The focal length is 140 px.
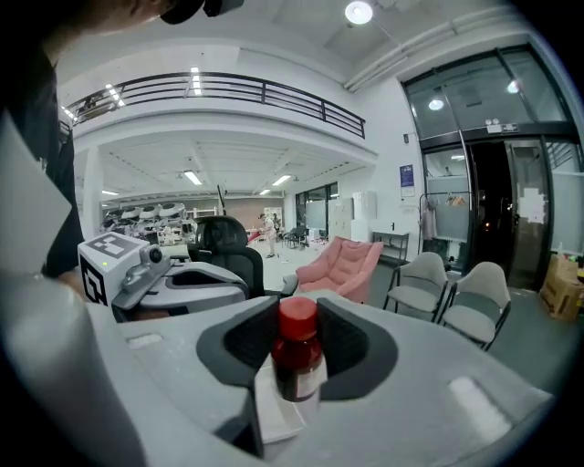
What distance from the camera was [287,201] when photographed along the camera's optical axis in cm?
612.2

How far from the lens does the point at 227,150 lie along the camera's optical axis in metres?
2.769

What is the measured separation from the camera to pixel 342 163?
400.4cm

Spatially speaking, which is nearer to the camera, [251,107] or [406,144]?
[251,107]

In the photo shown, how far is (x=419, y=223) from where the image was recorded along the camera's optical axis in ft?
7.869

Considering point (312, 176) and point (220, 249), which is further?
point (312, 176)

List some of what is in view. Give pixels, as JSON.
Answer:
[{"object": "bottle", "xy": [297, 351]}]

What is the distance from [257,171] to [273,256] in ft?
10.096

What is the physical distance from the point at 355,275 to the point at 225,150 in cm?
350.0

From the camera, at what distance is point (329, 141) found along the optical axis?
246.1 centimetres

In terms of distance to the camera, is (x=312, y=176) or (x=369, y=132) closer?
(x=369, y=132)

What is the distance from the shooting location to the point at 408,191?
8.387 ft

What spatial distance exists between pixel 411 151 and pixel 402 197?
3.537 feet

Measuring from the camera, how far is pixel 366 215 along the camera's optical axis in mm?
3304

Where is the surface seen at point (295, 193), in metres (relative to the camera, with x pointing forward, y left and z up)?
(6.043, -0.034, 1.576)

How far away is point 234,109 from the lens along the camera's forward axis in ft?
5.131

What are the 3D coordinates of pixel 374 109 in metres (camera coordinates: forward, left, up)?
(2.811, -2.228, 3.322)

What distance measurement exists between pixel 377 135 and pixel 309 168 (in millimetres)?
2277
